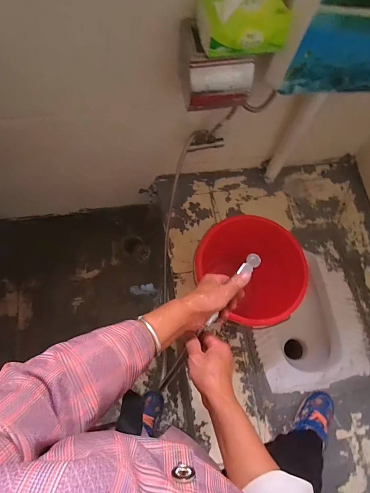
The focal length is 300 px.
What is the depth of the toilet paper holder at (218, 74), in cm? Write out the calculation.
Edge pixels: (190, 17), (190, 111)
True size ≈ 19.5 cm
Size in the image = 111 − 17 = 94 px
Distance = focal length × true size ÷ size in the image = 300 × 19.5 ÷ 94 = 62.2 cm
